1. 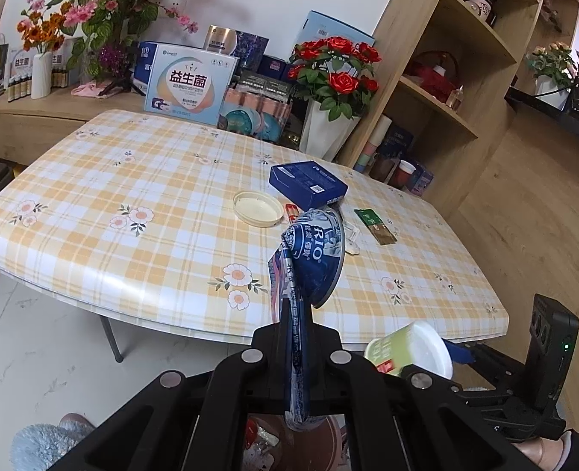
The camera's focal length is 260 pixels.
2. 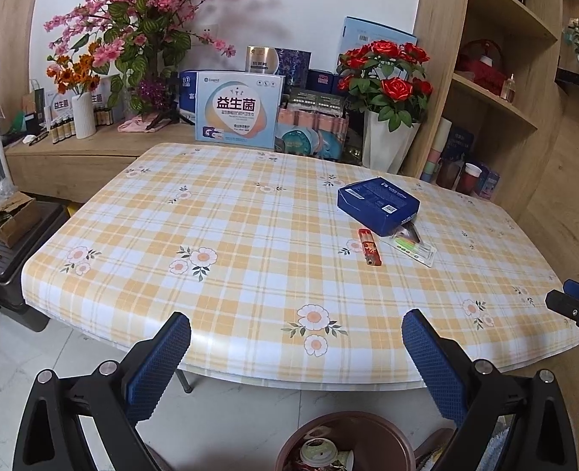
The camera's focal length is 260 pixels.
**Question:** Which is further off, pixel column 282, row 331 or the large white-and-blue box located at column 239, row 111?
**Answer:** large white-and-blue box located at column 239, row 111

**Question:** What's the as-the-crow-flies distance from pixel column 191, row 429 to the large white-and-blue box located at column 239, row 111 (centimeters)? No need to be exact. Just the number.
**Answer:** 93

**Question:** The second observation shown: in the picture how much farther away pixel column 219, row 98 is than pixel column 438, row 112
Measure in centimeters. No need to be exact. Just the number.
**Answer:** 12

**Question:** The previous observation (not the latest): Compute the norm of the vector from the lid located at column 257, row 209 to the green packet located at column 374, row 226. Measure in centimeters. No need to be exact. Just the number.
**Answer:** 27

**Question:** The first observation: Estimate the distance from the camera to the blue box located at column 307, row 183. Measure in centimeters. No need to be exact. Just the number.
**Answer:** 53

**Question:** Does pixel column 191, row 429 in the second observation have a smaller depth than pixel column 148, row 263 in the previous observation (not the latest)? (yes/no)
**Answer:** No.

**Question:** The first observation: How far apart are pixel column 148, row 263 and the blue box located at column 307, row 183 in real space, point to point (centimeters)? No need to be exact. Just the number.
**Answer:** 35

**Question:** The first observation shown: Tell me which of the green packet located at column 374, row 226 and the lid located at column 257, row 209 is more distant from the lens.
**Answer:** green packet

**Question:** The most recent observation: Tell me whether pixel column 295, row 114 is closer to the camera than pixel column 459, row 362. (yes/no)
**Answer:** No.

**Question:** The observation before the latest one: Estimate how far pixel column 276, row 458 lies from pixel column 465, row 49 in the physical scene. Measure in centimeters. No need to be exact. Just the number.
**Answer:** 168

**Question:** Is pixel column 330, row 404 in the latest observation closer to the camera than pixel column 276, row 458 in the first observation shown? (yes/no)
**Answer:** No.

